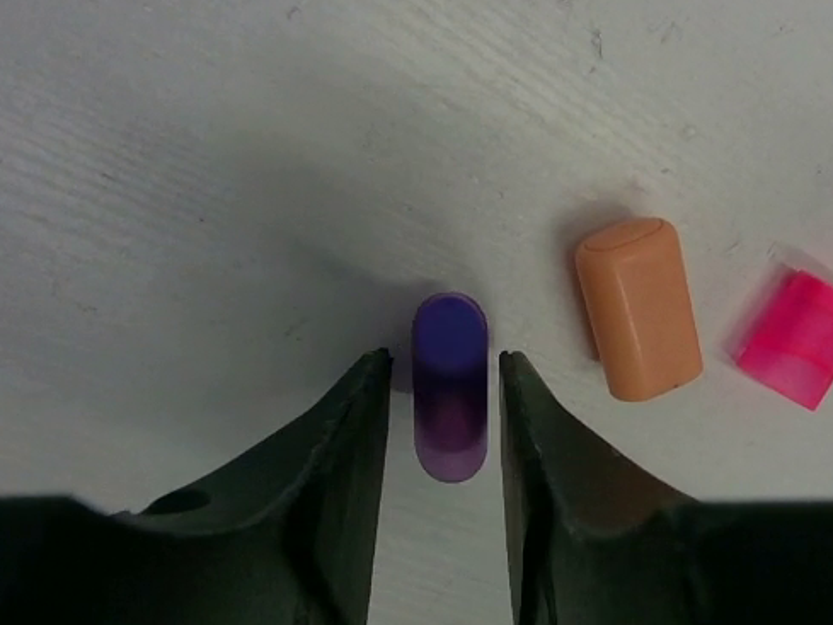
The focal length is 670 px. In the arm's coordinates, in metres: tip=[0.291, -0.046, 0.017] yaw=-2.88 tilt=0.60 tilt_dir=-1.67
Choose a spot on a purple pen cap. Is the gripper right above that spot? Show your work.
Purple pen cap: at (450, 385)
Going straight down, the gripper lands at: (454, 367)
Error right in the image ≈ -0.003 m
Error up in the image ≈ 0.003 m
Image right, in the arm's axes = (cos(yaw), sin(yaw)) = (cos(-2.88), sin(-2.88)) = (-0.966, -0.259)
Image up, in the arm's axes = (-sin(yaw), cos(yaw)) = (0.259, -0.966)
Move = error right · image right + error up · image up = -0.003 · (-0.966, -0.259) + 0.003 · (0.259, -0.966) = (0.004, -0.002) m
Goal = tip + move = (0.291, -0.046) + (0.004, -0.002) = (0.295, -0.048) m
Length of the move = √(0.004² + (-0.002)²) = 0.004 m
Lined up (within 0.02 m)? 0.004 < 0.02, so yes
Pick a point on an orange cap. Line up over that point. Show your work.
Orange cap: at (639, 309)
Going straight down, the gripper lands at: (454, 367)
Error right in the image ≈ 0.040 m
Error up in the image ≈ 0.013 m
Image right, in the arm's axes = (cos(yaw), sin(yaw)) = (cos(-2.88), sin(-2.88)) = (-0.966, -0.259)
Image up, in the arm's axes = (-sin(yaw), cos(yaw)) = (0.259, -0.966)
Move = error right · image right + error up · image up = 0.040 · (-0.966, -0.259) + 0.013 · (0.259, -0.966) = (-0.035, -0.023) m
Goal = tip + move = (0.291, -0.046) + (-0.035, -0.023) = (0.256, -0.069) m
Length of the move = √((-0.035)² + (-0.023)²) = 0.042 m
Lined up to begin with (within 0.02 m)? 0.042 ≥ 0.02, so no
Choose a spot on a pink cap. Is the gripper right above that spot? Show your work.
Pink cap: at (806, 338)
Going straight down, the gripper lands at: (454, 367)
Error right in the image ≈ 0.090 m
Error up in the image ≈ 0.000 m
Image right, in the arm's axes = (cos(yaw), sin(yaw)) = (cos(-2.88), sin(-2.88)) = (-0.966, -0.259)
Image up, in the arm's axes = (-sin(yaw), cos(yaw)) = (0.259, -0.966)
Move = error right · image right + error up · image up = 0.090 · (-0.966, -0.259) + 0.000 · (0.259, -0.966) = (-0.087, -0.023) m
Goal = tip + move = (0.291, -0.046) + (-0.087, -0.023) = (0.204, -0.069) m
Length of the move = √((-0.087)² + (-0.023)²) = 0.090 m
Lined up (within 0.02 m)? 0.090 ≥ 0.02, so no
